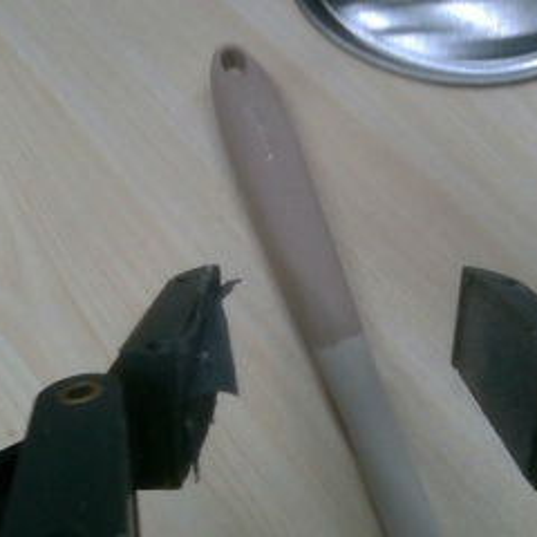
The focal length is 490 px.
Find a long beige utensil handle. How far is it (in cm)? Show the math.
Position in the image: (287, 195)
Opposite edges: (287, 306), (348, 284)
Size in the image = sqrt((348 - 287)^2 + (306 - 284)^2) = 65 px
Actual size ≈ 2.0 cm
Distance from the camera = focal length * actual size / size in the image = 490 * 2.0 / 65 = 15.1 cm
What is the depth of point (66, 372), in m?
0.15
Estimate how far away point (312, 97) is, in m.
0.18
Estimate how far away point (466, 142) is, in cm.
17.5
